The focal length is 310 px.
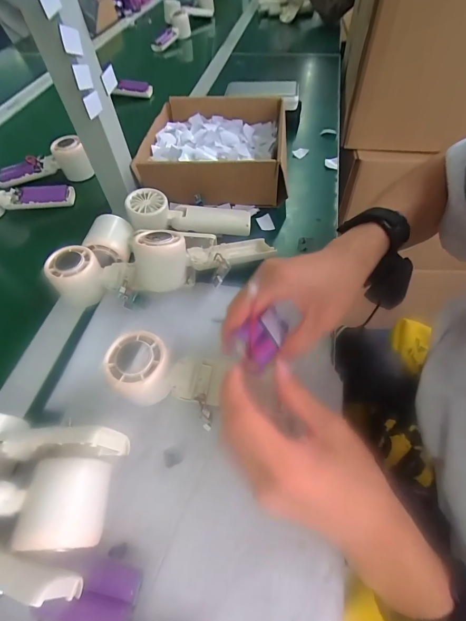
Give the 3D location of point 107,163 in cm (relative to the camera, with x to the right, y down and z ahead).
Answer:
(-16.7, -19.5, 41.0)

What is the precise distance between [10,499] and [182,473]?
123mm

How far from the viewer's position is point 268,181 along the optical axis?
1.397 feet

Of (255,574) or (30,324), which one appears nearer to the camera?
(255,574)

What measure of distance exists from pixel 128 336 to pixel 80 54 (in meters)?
0.296

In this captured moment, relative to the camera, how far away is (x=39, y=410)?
30.0 cm

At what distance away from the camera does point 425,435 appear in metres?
0.294

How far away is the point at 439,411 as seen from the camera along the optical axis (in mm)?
286

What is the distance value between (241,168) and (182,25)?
767mm

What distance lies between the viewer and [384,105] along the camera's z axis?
593 millimetres

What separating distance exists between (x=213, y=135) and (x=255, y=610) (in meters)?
0.579

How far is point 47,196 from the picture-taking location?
0.484 metres

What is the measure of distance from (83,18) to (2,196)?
0.288m

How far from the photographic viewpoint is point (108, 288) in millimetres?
366

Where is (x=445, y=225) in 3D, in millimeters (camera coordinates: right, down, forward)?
(226, -90, 328)

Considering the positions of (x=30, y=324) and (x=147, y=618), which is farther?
(x=30, y=324)

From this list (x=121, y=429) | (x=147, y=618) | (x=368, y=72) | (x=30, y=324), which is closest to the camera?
(x=147, y=618)

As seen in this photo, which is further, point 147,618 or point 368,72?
point 368,72

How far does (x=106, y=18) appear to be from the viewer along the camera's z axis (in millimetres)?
1043

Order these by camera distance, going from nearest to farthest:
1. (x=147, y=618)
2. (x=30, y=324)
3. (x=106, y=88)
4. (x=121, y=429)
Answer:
(x=147, y=618), (x=121, y=429), (x=106, y=88), (x=30, y=324)

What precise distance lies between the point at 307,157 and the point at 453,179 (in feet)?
0.943

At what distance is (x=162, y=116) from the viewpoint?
498 millimetres

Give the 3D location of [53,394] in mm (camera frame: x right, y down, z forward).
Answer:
(-181, 84, 310)
